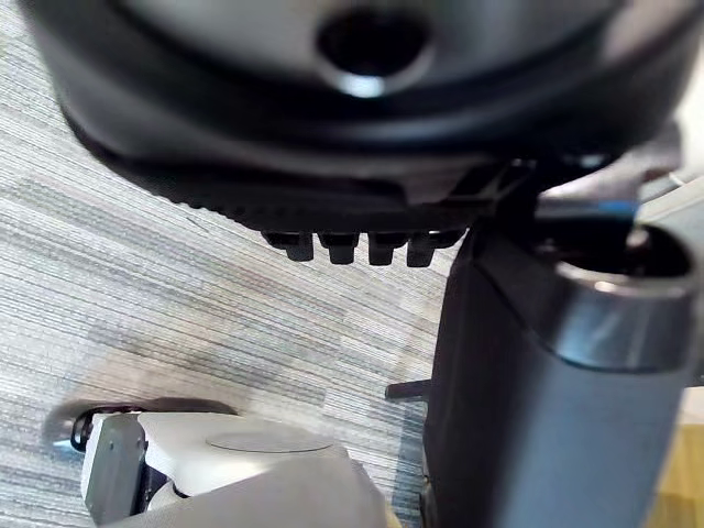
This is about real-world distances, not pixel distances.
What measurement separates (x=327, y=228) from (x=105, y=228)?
1.429ft

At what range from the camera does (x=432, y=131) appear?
0.146ft

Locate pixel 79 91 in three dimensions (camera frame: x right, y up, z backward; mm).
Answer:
(-38, 25, -43)

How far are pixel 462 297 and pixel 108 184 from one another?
0.483 meters

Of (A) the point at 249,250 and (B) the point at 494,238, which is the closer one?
(B) the point at 494,238

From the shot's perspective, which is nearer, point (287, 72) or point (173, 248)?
point (287, 72)

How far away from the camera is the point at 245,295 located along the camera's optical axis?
0.436m

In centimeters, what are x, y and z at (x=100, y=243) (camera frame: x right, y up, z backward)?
(-31.1, 4.4, -38.2)

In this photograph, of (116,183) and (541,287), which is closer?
(541,287)

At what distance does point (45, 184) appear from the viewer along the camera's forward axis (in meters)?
0.370

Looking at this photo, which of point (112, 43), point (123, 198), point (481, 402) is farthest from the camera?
point (123, 198)

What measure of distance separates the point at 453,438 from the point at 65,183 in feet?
1.654

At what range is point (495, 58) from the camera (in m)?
0.038

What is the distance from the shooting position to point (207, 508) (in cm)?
6.3

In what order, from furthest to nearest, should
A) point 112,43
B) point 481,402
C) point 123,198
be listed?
point 123,198, point 481,402, point 112,43

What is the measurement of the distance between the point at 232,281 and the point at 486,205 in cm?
42.3

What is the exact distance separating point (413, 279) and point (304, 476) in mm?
500

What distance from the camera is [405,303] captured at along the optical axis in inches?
21.64

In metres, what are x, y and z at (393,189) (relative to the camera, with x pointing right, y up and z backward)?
(0.005, 0.015, -0.055)

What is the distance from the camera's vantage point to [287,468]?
0.087m

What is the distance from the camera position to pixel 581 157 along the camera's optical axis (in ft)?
0.157

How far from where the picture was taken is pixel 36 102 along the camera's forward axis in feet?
1.243
